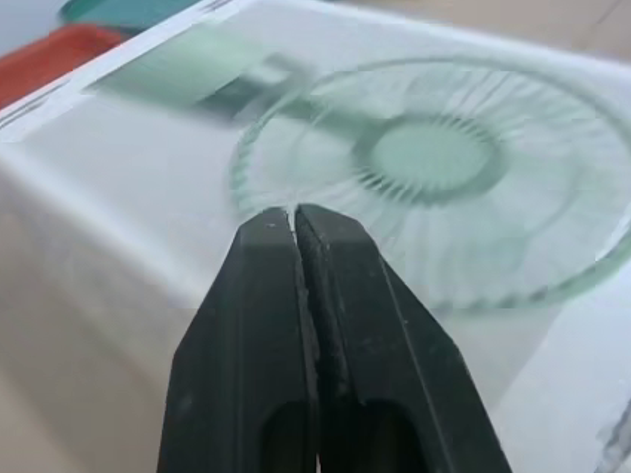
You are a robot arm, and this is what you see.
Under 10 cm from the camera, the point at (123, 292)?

No

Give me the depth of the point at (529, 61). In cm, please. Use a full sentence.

Looking through the camera, the point at (529, 61) is about 19.1 cm away.

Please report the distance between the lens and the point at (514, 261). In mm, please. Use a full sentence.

The point at (514, 261) appears at a camera distance of 133 mm.

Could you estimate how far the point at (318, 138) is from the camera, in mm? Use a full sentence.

The point at (318, 138) sits 174 mm from the camera.

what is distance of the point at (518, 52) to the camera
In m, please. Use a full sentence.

The camera sees the point at (518, 52) at a depth of 0.195 m.

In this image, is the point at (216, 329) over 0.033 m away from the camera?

Yes

